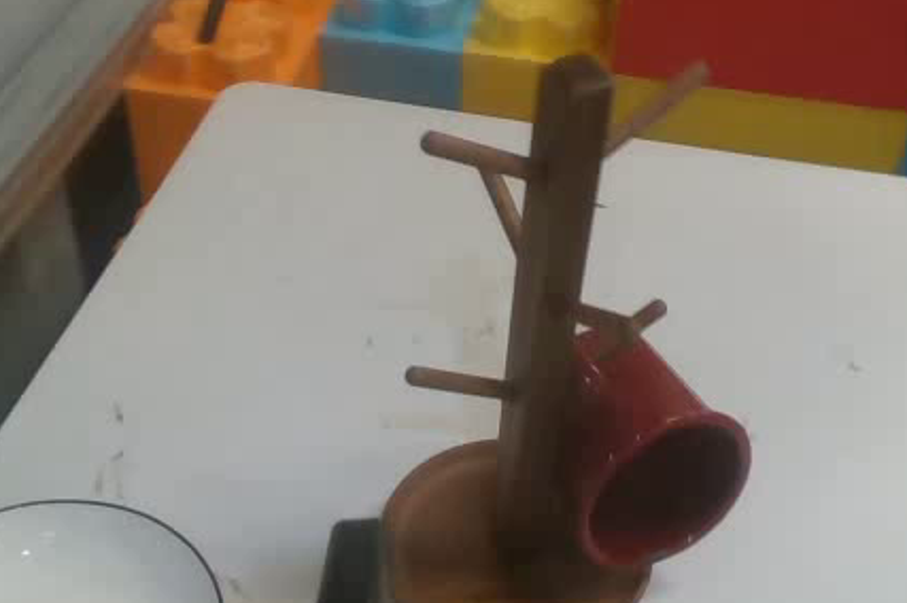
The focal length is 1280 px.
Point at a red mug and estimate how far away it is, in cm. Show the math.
Position in the image: (672, 497)
Edges: (650, 562), (666, 365)
Apparent span = √((666 − 650)² + (562 − 365)²) = 198 px
Actual span ≈ 10.2 cm
Depth = focal length × actual span ÷ apparent span = 1280 × 10.2 ÷ 198 = 65.9 cm
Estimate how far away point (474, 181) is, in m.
0.970
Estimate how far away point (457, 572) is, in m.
0.678
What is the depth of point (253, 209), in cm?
93.1
